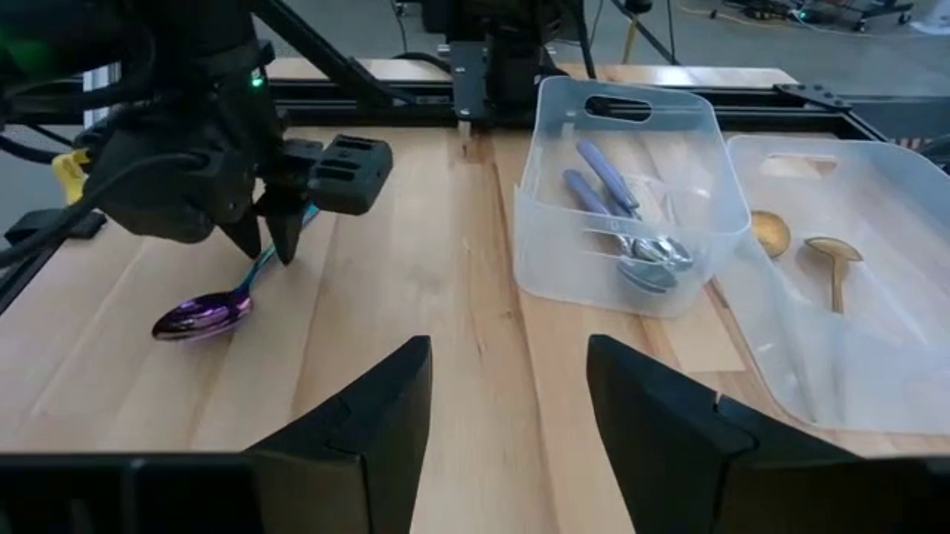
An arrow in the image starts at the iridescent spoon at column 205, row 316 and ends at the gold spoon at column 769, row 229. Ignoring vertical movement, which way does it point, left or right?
right
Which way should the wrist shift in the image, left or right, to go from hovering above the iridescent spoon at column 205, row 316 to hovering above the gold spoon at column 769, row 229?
right
